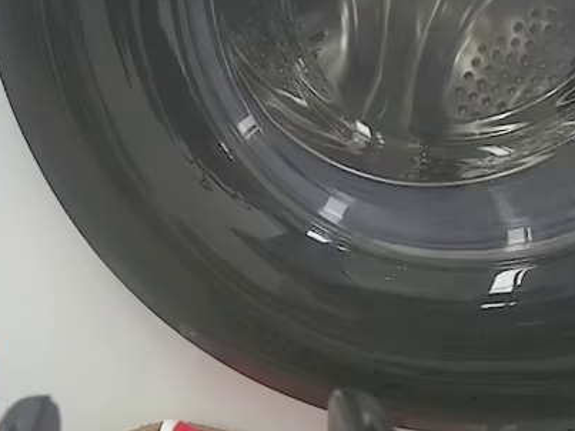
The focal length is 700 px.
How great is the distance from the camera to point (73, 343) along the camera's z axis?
506mm

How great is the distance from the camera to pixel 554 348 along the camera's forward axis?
0.43 metres

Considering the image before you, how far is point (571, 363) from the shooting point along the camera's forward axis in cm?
42.6

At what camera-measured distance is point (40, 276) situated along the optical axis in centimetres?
48.1

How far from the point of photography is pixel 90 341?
50.2 centimetres

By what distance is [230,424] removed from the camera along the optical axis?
0.53 metres

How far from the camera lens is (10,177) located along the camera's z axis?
448mm

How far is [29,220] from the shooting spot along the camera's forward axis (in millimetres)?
462

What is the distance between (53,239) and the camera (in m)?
0.47

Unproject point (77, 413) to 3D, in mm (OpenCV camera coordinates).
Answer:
(-170, 159, 533)
